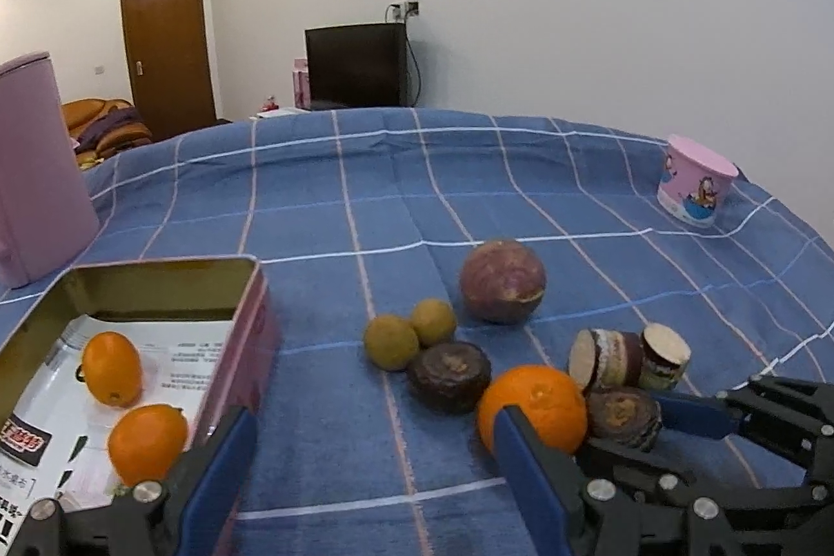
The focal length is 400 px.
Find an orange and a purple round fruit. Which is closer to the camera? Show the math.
Orange: at (547, 396), depth ≈ 14.1 cm
Purple round fruit: at (500, 277), depth ≈ 20.0 cm
Depths: 14.1 < 20.0
Closer to the camera: orange
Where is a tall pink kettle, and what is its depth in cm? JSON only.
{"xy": [42, 224], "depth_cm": 27.1}
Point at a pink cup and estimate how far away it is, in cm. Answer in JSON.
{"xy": [698, 177], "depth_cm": 30.9}
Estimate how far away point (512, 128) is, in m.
0.397
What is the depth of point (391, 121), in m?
0.394
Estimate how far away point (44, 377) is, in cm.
17.8
